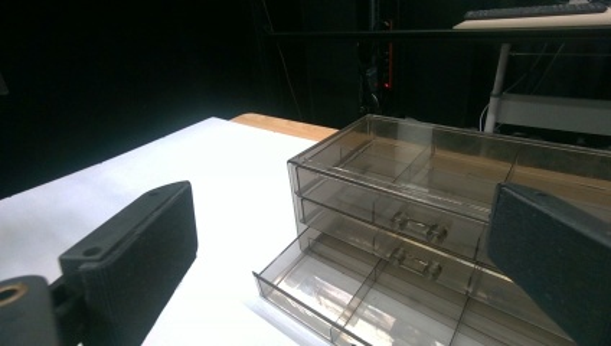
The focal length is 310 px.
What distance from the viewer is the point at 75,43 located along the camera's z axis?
2.788 feet

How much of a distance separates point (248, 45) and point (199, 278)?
127.2 cm

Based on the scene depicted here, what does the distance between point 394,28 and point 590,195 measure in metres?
2.123

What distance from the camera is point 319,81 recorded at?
173.4cm

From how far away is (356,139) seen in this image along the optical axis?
0.324 meters

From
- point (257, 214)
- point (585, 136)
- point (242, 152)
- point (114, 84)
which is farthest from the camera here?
point (585, 136)

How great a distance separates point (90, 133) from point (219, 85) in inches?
20.56

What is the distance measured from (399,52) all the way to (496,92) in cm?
71.6

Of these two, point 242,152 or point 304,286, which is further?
point 242,152

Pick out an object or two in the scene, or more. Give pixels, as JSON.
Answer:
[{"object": "small clear handle", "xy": [420, 229]}]

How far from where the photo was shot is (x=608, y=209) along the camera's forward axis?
0.757ft

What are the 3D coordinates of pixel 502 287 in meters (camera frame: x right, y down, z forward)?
(0.121, 0.071, 0.191)

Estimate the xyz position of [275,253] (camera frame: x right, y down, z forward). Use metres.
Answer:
(-0.030, 0.081, 0.318)

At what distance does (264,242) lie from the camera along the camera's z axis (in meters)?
0.334

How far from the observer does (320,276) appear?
11.23 inches

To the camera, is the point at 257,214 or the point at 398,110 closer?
the point at 257,214

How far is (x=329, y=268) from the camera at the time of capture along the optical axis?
0.292 m

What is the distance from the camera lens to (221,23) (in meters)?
1.233
